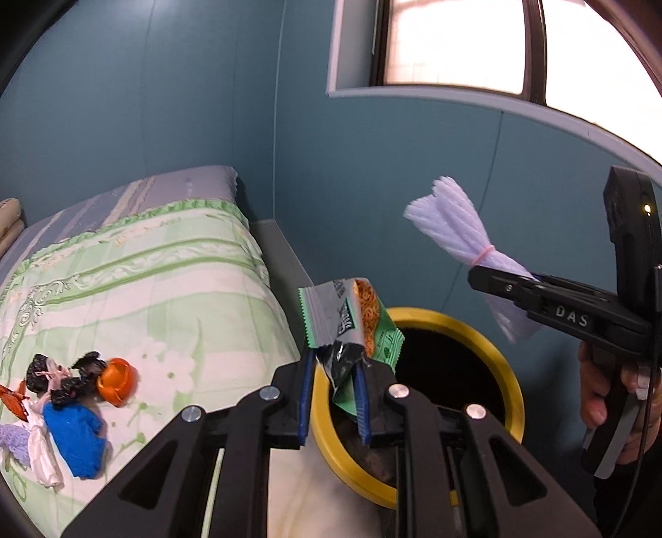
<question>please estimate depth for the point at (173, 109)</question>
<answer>104.3 centimeters.</answer>
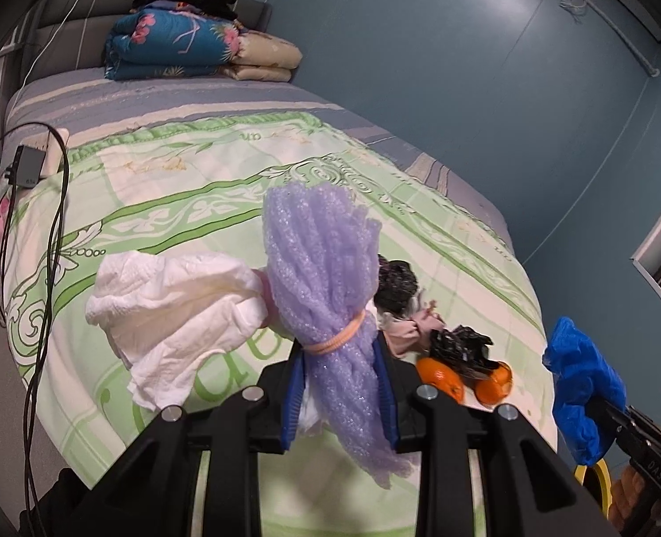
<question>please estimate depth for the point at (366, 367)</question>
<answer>9.4 centimeters.</answer>
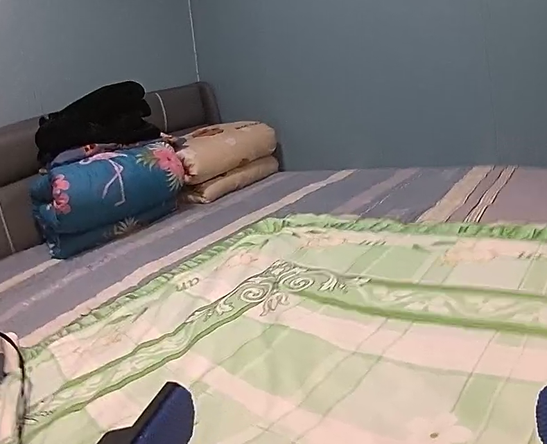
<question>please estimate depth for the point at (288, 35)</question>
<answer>212.0 centimeters.</answer>
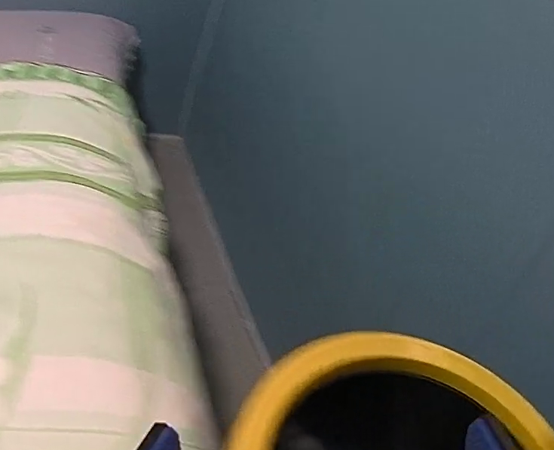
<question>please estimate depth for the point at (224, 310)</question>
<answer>109.0 centimeters.</answer>
